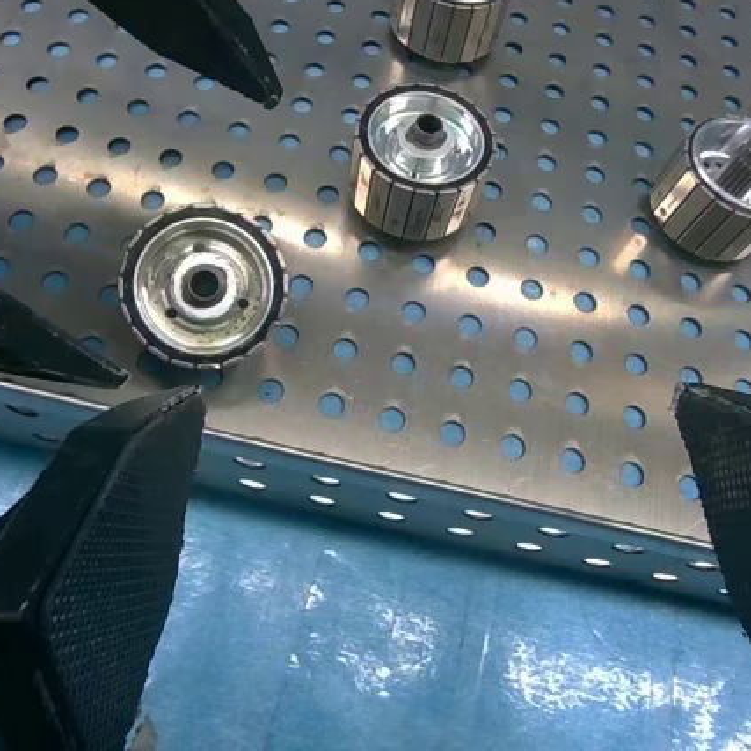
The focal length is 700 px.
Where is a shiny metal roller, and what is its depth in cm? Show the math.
Position in the image: (426, 143)
Edges: (389, 234), (444, 90)
Span in pixels = sqrt((444 - 389)^2 + (234 - 90)^2) = 154 px
True span: about 4.4 cm
Depth = focal length * true span / span in pixels = 700 * 4.4 / 154 = 20.0 cm
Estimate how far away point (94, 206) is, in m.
0.200
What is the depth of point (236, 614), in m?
0.183
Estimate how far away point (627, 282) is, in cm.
21.4
